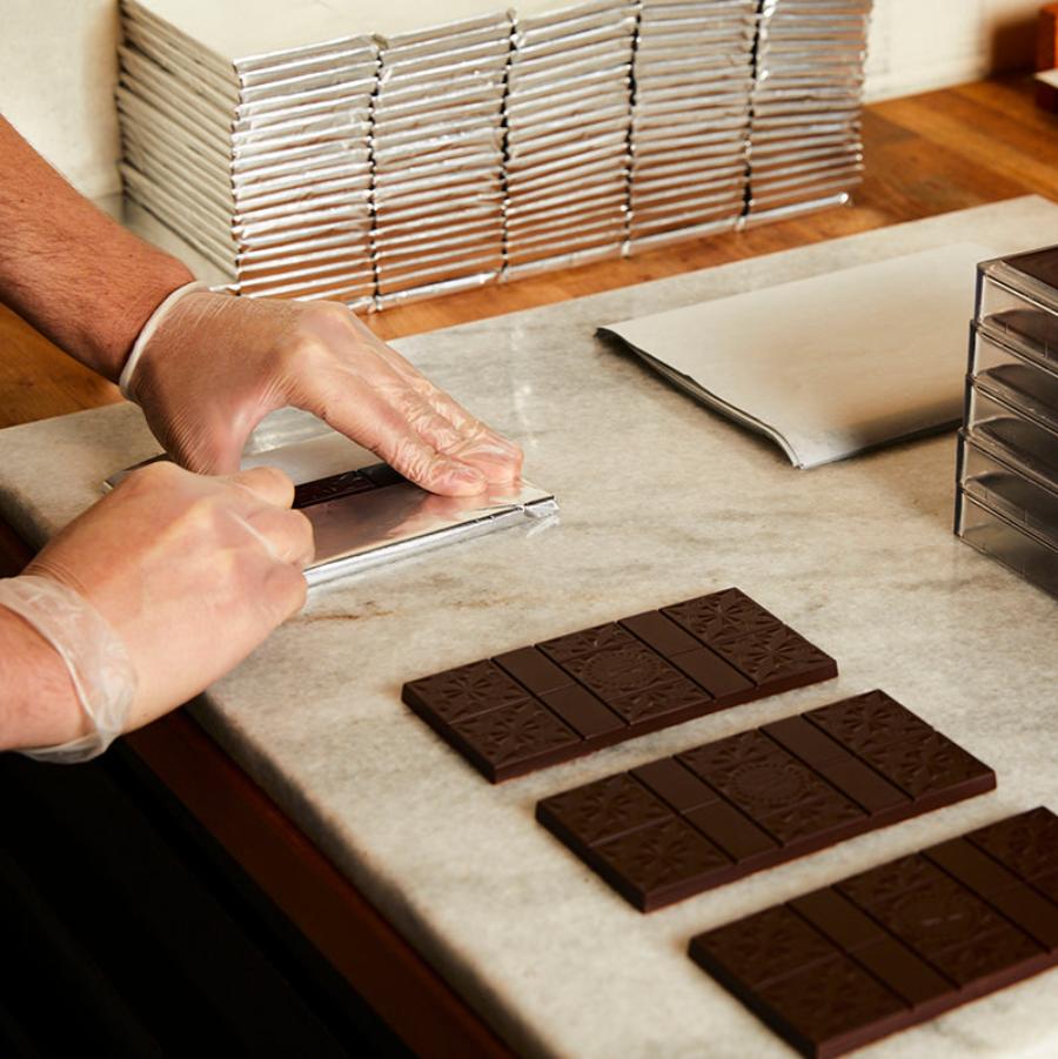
- dist the foil-wrapped chocolate bar at <374, 497> to the latex glove at <313, 376>: 2.1 in
- the foil-wrapped chocolate bar at <374, 497> estimated length: 6.5 in
- the latex glove at <313, 376> range from camera: 42.4 in
